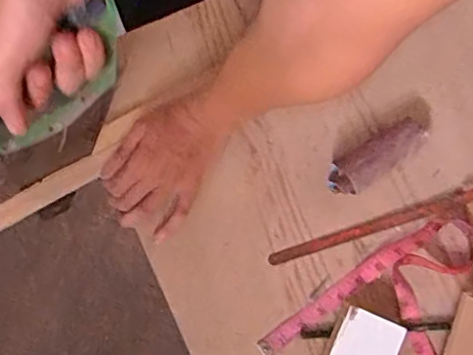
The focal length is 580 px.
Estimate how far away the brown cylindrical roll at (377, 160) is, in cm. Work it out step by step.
Edges: (329, 189), (420, 123)
True size ≈ 12.1 cm
Apparent size = √((420 - 329)² + (189 - 123)²) = 112 px
Distance from the camera = focal length × true size / apparent size = 580 × 12.1 / 112 = 62.7 cm
